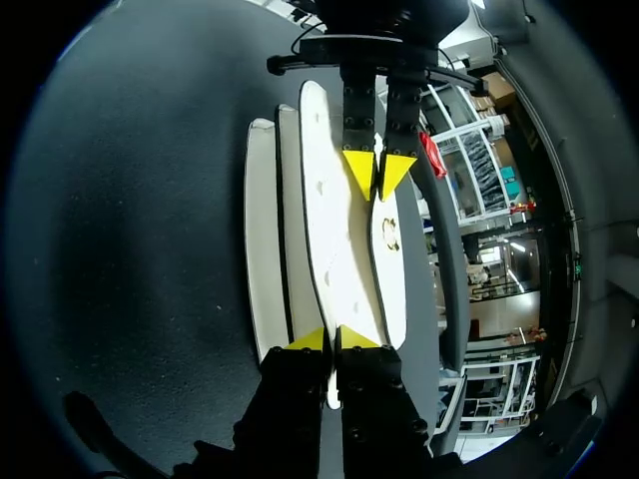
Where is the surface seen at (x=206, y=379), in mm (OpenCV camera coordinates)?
(-77, 81, 95)

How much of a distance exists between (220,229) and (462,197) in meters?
3.361

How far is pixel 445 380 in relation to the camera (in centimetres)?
134.3

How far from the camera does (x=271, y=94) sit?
18.2 cm

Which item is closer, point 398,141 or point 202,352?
point 202,352

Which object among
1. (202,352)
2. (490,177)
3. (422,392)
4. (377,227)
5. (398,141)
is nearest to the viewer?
(202,352)

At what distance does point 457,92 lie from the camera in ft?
7.629

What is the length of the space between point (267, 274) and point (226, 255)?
0.100 ft

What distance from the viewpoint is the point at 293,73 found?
22.0cm

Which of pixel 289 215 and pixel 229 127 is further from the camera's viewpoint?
pixel 229 127

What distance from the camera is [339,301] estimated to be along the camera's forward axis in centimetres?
11.4

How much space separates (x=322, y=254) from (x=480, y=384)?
4.009 metres

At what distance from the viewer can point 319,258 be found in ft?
0.338

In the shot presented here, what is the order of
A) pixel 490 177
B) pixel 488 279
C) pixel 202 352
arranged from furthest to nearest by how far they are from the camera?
pixel 488 279 > pixel 490 177 > pixel 202 352

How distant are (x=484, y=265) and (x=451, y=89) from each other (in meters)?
4.495

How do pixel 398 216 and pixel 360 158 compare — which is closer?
pixel 360 158

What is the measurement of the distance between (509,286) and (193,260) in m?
5.983

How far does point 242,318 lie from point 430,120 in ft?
13.602

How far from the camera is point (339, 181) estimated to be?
0.126m

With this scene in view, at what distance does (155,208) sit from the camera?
3.64 inches

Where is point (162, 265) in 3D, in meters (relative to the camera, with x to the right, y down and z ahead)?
(-0.097, 0.010, 0.092)

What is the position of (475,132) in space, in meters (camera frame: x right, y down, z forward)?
(1.931, -1.555, 2.019)

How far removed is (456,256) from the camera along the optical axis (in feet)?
3.322
